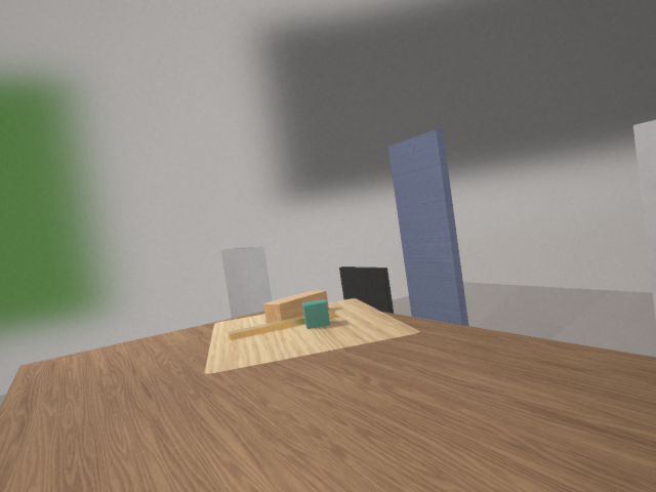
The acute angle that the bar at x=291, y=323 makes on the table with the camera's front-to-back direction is 70°.
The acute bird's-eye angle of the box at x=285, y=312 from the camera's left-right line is 45°.
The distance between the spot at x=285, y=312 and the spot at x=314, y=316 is 9.7 cm.
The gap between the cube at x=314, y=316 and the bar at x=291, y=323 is 0.9 cm.
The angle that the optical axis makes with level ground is 3°.
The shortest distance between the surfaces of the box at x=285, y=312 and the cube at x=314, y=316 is 5.5 cm.
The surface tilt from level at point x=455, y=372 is 0°.
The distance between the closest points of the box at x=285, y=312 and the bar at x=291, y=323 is 1.4 cm.
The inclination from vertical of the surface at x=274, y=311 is 0°.
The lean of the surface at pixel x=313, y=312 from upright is 0°.
